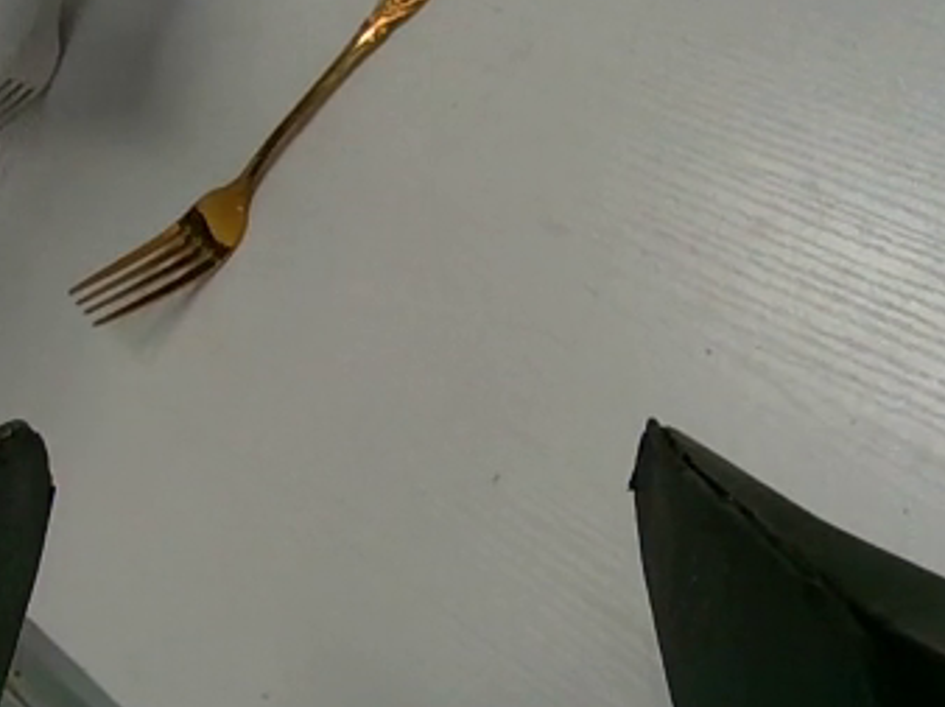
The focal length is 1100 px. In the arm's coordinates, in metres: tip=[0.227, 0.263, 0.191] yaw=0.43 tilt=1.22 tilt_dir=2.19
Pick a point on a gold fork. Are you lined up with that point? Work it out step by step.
Gold fork: at (197, 244)
Spot straight below the gripper: (656, 554)
Error right in the picture ≈ -0.155 m
Error up in the picture ≈ 0.112 m
Picture right, in the arm's axes = (cos(yaw), sin(yaw)) = (cos(0.43), sin(0.43)) = (0.909, 0.417)
Picture up, in the arm's axes = (-sin(yaw), cos(yaw)) = (-0.417, 0.909)
Move = error right · picture right + error up · picture up = -0.155 · (0.909, 0.417) + 0.112 · (-0.417, 0.909) = (-0.188, 0.037) m
Goal = tip + move = (0.227, 0.263) + (-0.188, 0.037) = (0.039, 0.300) m
Length of the move = √((-0.188)² + 0.037²) = 0.192 m
Lined up (within 0.02 m)? 0.192 ≥ 0.02, so no
